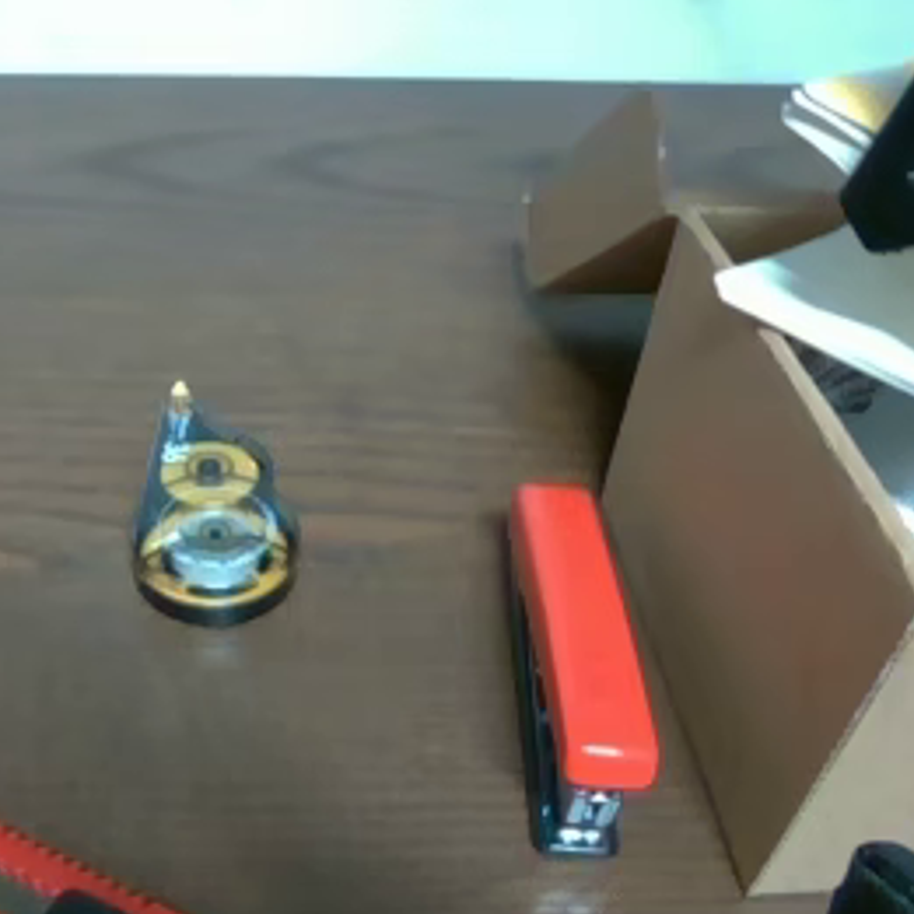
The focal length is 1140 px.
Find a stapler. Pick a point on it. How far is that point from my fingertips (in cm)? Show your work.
Where the fingertips would meet: pixel (287, 901), depth ≈ 9.5 cm
Stapler: pixel (586, 709), depth ≈ 24.0 cm
Ahead = object depth - fingertip depth = 24.0 - 9.5 = 14.5 cm
Right of the fingertips ≈ 6.2 cm
Down from the fingertips ≈ 1.1 cm
Total distance = √(ahead² + right² + down²) = √(14.5² + 6.2² + 1.1²) = 15.8 cm
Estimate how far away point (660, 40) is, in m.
0.586
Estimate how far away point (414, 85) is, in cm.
58.3
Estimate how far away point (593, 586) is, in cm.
27.0
